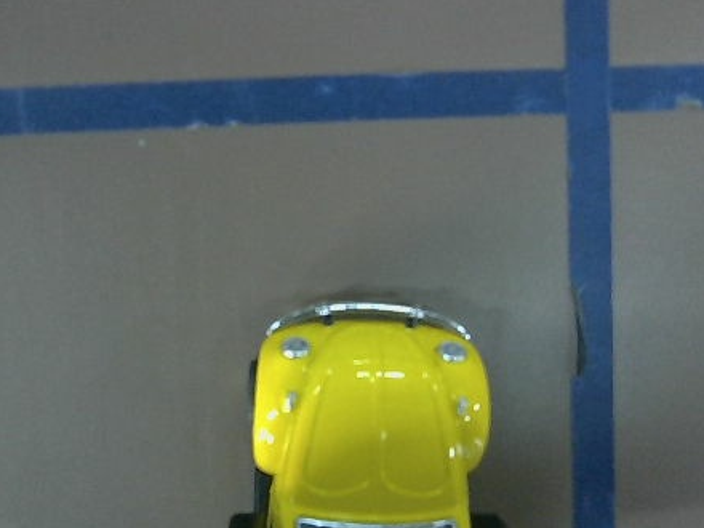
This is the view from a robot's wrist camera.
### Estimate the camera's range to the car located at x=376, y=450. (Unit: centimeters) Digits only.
12.9

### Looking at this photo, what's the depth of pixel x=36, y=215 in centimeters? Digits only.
15.5

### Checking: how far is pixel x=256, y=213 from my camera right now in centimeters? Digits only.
16.1

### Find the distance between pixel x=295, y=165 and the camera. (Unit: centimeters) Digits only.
16.1

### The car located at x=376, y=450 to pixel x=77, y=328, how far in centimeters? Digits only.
7.2

